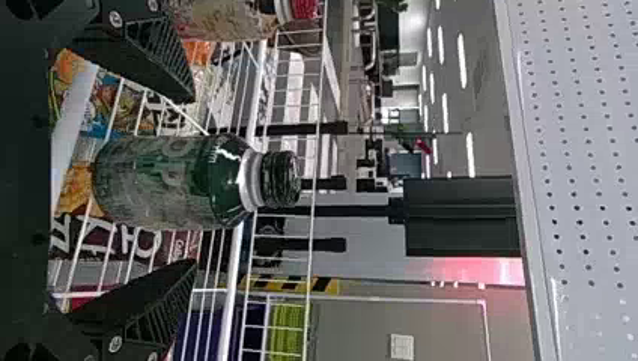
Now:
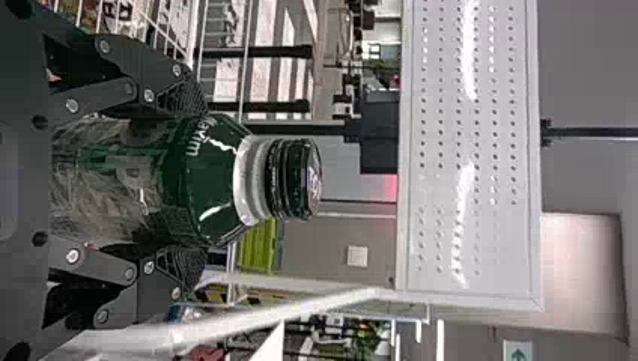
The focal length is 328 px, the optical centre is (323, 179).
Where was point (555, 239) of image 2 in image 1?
out of view
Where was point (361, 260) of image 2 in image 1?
[406, 353]
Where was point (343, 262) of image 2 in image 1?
[387, 354]
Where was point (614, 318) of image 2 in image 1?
out of view
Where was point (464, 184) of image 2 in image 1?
out of view
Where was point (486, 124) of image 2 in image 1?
out of view
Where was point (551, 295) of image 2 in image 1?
out of view
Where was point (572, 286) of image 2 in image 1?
out of view
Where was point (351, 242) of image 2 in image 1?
[394, 331]
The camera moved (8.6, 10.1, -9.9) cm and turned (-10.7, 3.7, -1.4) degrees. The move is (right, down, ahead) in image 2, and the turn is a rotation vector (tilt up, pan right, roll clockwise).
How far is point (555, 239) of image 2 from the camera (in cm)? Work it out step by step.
Same point in image 1: out of view, so can't triangulate
Depth by eye ≈ 195.3 cm
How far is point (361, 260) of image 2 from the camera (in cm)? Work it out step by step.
Same point in image 1: (406, 353)
Lens distortion: small
With the camera's turn undone = (406, 353) rotated by (10.7, -3.7, 1.4) degrees = (375, 281)
Disparity in y = 281 − 260 = 21 px
Pixels from centre = 281 − 179 = 102 px
Depth = (focal length × move down − pixels from centre × move ahead) / disparity = (328 × 10.1 − 102 × (-9.9)) / 21 = (3312.8 − (-1009.8)) / 21 = 4322.6 / 21 = 205.8 cm
